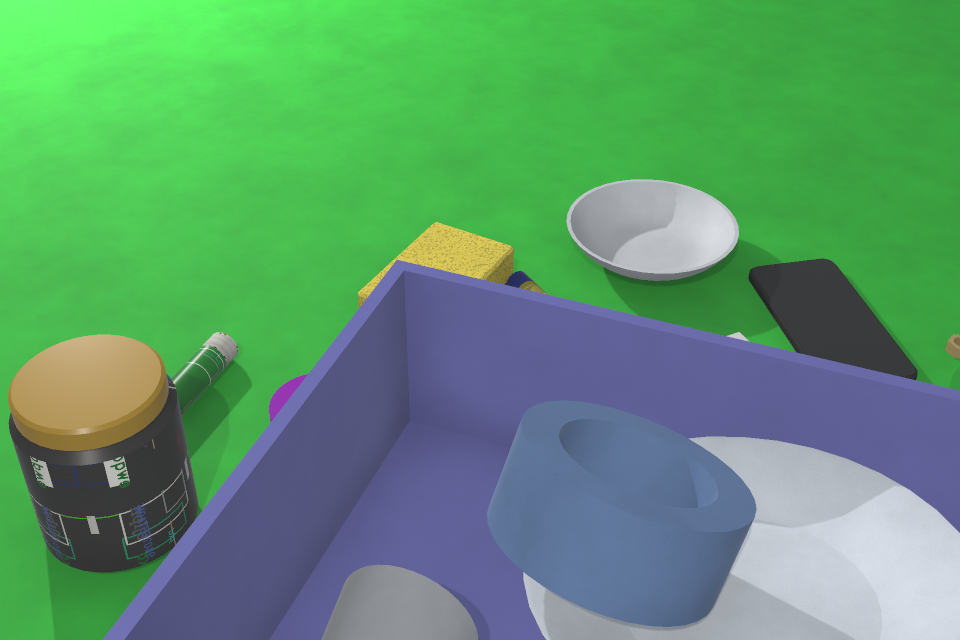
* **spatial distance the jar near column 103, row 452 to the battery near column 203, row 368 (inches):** 6.7
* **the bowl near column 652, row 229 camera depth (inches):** 37.0
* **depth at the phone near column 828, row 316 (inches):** 33.3
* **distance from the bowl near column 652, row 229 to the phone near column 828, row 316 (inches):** 6.3
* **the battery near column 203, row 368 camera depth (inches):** 30.7
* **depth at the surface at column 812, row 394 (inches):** 25.2
